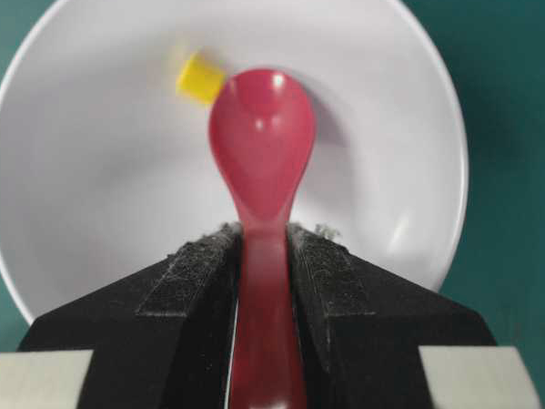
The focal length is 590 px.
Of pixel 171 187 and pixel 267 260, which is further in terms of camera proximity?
pixel 171 187

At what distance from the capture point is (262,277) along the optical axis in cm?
15.4

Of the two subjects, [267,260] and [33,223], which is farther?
[33,223]

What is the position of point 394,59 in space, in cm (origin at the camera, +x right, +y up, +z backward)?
(4.2, 5.0, -20.5)

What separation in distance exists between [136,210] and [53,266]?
4.3 centimetres

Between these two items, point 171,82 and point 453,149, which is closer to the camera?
point 453,149

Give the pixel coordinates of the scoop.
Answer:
(261, 142)

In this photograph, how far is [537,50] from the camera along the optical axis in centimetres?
25.3

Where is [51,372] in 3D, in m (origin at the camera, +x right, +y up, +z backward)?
(-0.028, -0.021, -0.075)

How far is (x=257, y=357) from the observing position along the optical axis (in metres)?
0.136

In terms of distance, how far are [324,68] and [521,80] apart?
0.295ft

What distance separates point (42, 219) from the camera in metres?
0.208

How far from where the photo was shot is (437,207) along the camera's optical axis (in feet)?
0.619

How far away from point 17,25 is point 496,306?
245 millimetres

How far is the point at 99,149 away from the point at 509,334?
18.1 centimetres

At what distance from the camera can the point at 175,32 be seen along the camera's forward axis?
0.742ft

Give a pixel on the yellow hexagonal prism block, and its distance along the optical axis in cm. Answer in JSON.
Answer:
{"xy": [200, 78], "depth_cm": 23.7}

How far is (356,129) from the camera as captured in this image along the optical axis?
230 millimetres

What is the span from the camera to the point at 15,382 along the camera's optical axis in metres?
0.074
